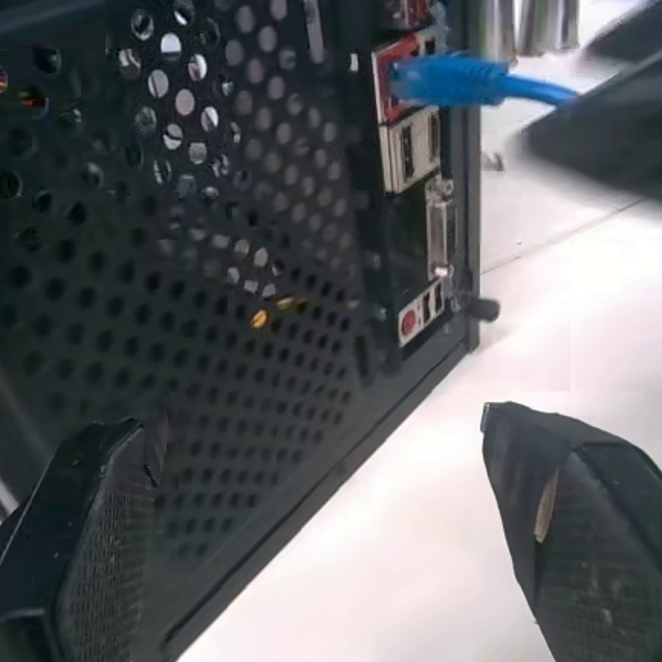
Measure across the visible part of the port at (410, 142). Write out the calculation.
True span ≈ 2.1 cm
Opposite edges: (408, 115), (414, 182)
Apparent span = √((414 - 408)² + (182 - 115)²) = 67 px
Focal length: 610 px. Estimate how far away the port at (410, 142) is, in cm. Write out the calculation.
Distance from the camera = focal length · true span / apparent span = 610 · 2.1 / 67 = 19.1 cm
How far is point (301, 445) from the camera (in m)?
0.19
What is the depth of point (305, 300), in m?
0.17
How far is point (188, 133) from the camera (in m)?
0.13
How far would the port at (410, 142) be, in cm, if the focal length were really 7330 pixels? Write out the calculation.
Distance from the camera = focal length · true span / apparent span = 7330 · 2.1 / 67 = 229.7 cm
